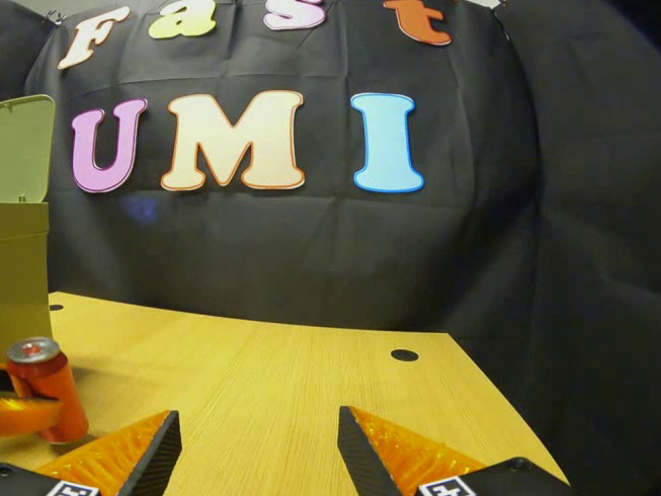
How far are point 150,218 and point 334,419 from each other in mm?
684

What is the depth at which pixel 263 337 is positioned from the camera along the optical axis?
0.627 meters

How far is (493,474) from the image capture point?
2.70 inches

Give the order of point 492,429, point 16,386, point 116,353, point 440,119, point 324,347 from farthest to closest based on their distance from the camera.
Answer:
point 440,119 → point 324,347 → point 116,353 → point 492,429 → point 16,386

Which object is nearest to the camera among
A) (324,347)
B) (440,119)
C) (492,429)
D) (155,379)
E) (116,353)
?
(492,429)

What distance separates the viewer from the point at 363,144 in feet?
2.401

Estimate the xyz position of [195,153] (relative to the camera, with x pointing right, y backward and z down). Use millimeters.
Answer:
(-308, -732, -272)

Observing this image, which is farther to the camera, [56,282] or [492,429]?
[56,282]

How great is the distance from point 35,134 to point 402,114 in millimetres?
728

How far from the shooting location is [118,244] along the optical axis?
2.441 ft

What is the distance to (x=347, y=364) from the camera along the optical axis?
1.734 ft

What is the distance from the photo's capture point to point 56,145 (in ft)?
2.387

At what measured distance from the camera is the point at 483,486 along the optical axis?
2.49 inches

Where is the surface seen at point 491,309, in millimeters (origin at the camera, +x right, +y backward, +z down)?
(413, -754, 151)

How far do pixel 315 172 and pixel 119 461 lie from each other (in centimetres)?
71.9

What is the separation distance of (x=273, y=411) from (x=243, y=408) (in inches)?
1.51

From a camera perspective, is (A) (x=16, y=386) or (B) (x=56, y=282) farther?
(B) (x=56, y=282)

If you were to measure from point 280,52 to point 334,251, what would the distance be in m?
0.601

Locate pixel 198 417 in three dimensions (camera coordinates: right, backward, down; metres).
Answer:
(-0.143, -0.312, 0.220)

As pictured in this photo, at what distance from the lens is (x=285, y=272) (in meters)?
0.747

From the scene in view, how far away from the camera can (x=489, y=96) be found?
28.39 inches

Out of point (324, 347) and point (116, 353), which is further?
point (324, 347)

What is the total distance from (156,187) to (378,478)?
83.3 centimetres
